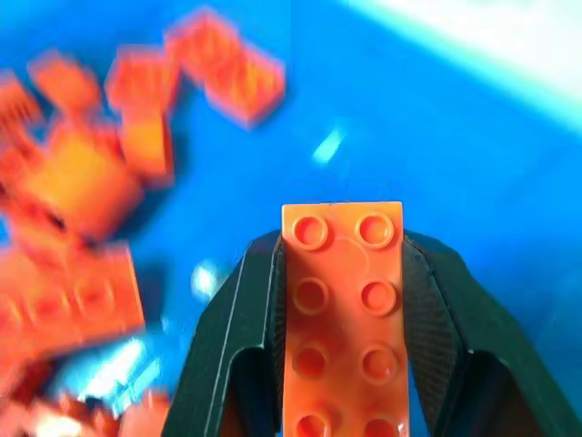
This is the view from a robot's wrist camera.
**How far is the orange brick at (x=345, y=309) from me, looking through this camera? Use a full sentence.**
By my estimate, the orange brick at (x=345, y=309) is 8.5 centimeters from the camera.

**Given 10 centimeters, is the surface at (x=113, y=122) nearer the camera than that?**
No.

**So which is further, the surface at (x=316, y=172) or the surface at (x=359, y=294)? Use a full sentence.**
Of the surface at (x=316, y=172) and the surface at (x=359, y=294), the more distant from the viewpoint is the surface at (x=316, y=172).

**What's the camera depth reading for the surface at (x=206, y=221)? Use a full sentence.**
The range from the camera to the surface at (x=206, y=221) is 16.9 centimeters.

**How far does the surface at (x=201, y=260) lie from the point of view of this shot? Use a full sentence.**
The camera's distance to the surface at (x=201, y=260) comes out to 16.1 centimeters.

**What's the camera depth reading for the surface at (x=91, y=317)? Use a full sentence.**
By my estimate, the surface at (x=91, y=317) is 13.6 centimeters from the camera.

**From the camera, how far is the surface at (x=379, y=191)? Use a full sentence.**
In camera coordinates, the surface at (x=379, y=191) has a depth of 17.1 centimeters.

